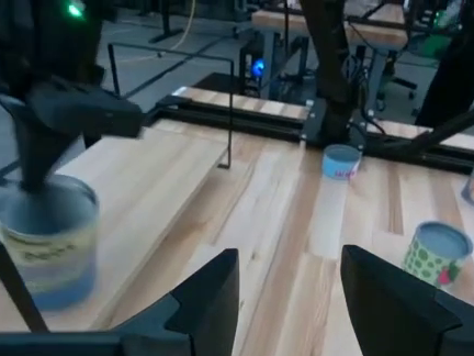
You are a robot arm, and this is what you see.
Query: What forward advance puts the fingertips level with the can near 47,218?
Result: 14.7 cm
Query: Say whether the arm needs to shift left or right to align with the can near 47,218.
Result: left
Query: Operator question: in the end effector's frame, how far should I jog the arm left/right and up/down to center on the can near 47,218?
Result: left by 16.8 cm, down by 4.7 cm
